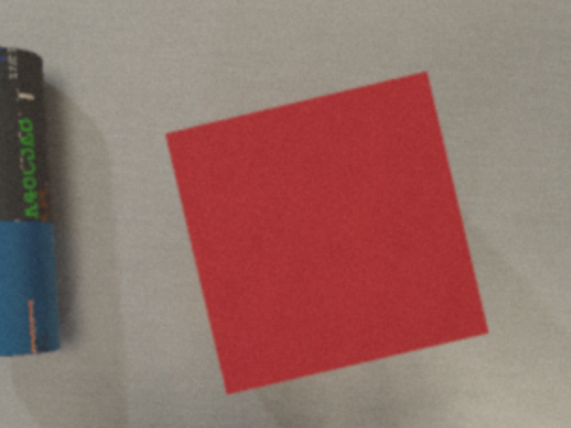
[INFO] range to the block at (327, 233): 15.8cm.
[INFO] larger camera distance the surface at (318, 278) or the battery at (4, 201): The battery at (4, 201).
[INFO] the battery at (4, 201) → the block at (327, 233) length: 7.7cm.
